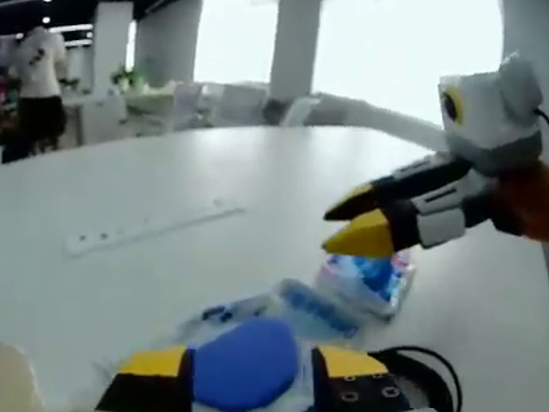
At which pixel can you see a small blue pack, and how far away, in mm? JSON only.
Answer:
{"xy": [363, 278], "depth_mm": 284}

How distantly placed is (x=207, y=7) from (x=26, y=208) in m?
4.480

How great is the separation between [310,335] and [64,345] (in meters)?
0.228

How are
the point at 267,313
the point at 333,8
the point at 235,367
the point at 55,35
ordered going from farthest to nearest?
the point at 333,8
the point at 55,35
the point at 267,313
the point at 235,367

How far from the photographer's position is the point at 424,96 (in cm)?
197.3

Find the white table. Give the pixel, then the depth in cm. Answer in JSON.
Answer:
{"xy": [12, 264], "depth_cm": 24.3}

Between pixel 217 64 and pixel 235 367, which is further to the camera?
pixel 217 64

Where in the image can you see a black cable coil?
[429, 377]

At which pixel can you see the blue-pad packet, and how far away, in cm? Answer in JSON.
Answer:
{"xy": [242, 368], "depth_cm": 19.2}

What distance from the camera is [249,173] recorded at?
0.639m

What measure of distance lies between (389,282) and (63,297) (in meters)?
0.380

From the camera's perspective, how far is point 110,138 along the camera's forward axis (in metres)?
2.546

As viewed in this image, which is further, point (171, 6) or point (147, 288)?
point (171, 6)

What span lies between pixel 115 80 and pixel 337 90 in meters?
2.445

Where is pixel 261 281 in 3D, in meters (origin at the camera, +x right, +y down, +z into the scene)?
(-0.015, 0.085, 0.313)

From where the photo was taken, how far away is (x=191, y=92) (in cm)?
244.5

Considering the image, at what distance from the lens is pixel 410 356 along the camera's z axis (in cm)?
23.2

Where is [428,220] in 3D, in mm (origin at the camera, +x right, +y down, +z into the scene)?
(103, 7, 170)

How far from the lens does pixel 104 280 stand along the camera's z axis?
0.266 m

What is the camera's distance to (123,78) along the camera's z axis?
2.584m

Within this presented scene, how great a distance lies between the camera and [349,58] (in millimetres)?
2365
